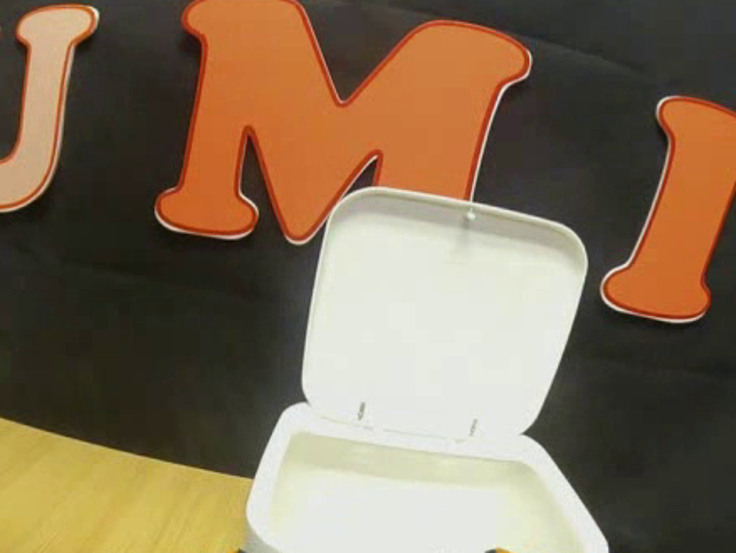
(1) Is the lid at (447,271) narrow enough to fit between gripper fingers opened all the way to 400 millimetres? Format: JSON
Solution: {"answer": true}
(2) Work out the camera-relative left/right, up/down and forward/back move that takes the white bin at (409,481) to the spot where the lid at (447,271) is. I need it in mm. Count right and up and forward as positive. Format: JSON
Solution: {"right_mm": 21, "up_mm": 182, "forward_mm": -54}
